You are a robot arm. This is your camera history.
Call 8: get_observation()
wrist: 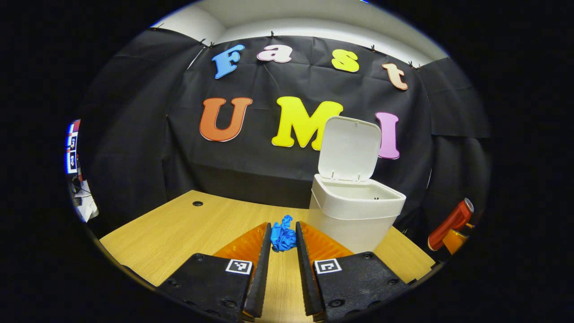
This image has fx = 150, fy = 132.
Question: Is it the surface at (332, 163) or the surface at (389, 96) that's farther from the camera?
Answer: The surface at (389, 96).

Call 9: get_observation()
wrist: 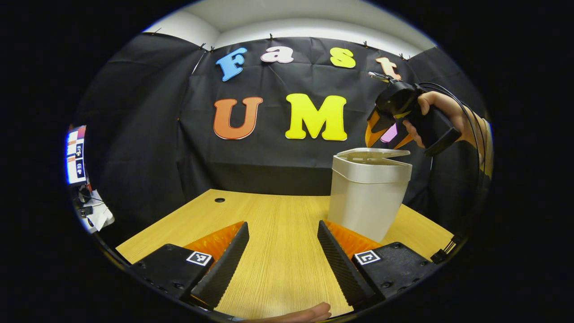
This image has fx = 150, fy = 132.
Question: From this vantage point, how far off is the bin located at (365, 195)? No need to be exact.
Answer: 11 inches.

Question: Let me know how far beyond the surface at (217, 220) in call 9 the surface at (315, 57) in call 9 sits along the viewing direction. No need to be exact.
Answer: 9 inches.

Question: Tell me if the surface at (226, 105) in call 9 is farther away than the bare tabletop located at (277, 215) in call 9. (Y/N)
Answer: Y.

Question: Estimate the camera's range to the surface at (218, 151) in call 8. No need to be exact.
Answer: 26 inches.

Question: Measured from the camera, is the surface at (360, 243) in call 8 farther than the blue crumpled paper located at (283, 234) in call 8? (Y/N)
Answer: Y.

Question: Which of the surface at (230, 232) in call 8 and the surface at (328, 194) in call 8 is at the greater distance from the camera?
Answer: The surface at (230, 232) in call 8.

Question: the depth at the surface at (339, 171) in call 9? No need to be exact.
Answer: 14 inches.

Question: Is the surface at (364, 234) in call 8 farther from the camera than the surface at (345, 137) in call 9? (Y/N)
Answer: N.

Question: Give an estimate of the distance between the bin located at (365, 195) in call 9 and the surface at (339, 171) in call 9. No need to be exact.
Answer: 4 inches.

